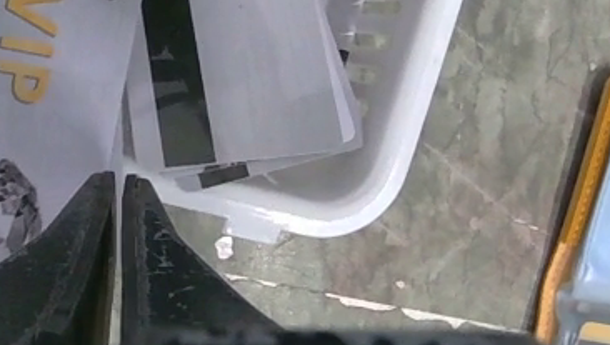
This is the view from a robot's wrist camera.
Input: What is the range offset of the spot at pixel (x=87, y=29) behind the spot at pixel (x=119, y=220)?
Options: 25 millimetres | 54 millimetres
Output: 25 millimetres
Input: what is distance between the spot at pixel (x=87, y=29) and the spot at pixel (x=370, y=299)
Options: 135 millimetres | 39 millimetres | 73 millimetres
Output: 135 millimetres
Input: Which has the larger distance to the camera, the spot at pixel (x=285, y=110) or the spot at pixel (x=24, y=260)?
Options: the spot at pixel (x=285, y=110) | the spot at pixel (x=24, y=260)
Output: the spot at pixel (x=285, y=110)
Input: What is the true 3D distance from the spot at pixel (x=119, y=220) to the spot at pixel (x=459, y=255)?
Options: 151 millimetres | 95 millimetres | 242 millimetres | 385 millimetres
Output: 151 millimetres
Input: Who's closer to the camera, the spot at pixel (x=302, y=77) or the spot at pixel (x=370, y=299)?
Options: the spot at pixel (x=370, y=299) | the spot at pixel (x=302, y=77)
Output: the spot at pixel (x=302, y=77)
